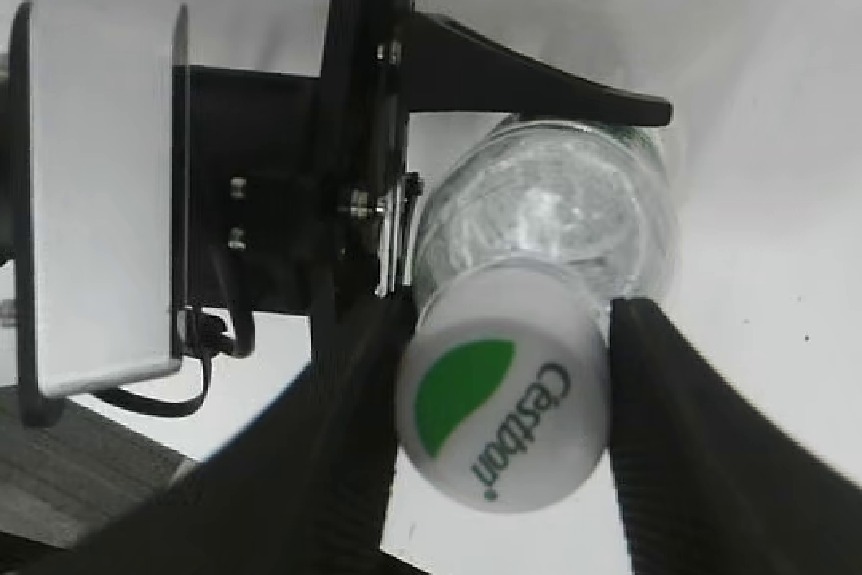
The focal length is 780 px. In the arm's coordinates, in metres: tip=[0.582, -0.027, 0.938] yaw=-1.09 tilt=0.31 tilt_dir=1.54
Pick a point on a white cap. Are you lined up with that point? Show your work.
White cap: pixel (503, 393)
Going straight down, the gripper lands at: (507, 358)
Gap right in the picture: about 0.004 m
Gap up in the picture: about 0.004 m
Picture right, in the arm's axes = (cos(yaw), sin(yaw)) = (cos(-1.09), sin(-1.09)) = (0.462, -0.887)
Picture up, in the arm's axes = (-sin(yaw), cos(yaw)) = (0.887, 0.462)
Move = gap right * picture right + gap up * picture up = 0.004 * (0.462, -0.887) + 0.004 * (0.887, 0.462) = (0.005, -0.002) m
Target = tip + move = (0.582, -0.027) + (0.005, -0.002) = (0.587, -0.029) m
Length of the move = sqrt(0.005^2 + (-0.002)^2) = 0.005 m
Lined up (within 0.02 m)? 0.005 < 0.02, so yes
